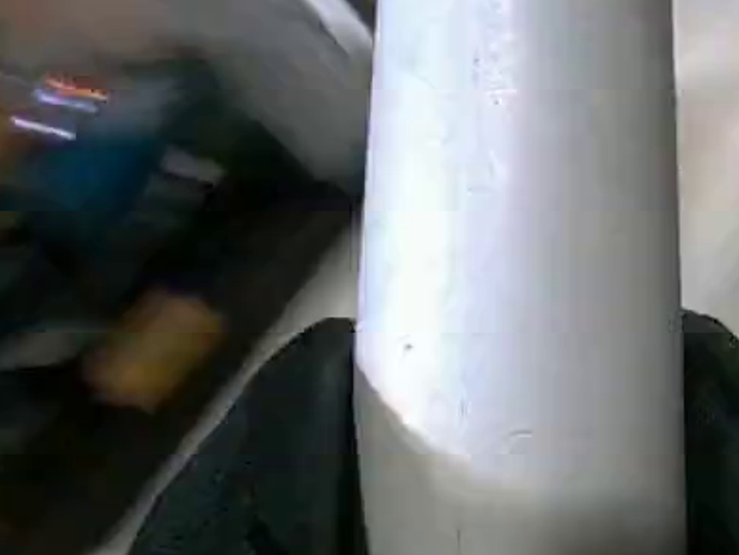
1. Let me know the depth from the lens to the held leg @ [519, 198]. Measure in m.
The held leg @ [519, 198] sits about 0.077m away.
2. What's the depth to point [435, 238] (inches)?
I'd estimate 3.1in.
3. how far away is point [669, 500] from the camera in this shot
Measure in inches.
I'd estimate 2.9in.
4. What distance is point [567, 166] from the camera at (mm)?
Roughly 77mm from the viewpoint.
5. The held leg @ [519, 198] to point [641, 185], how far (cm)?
I'd say 1.4cm.
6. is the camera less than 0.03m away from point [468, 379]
No
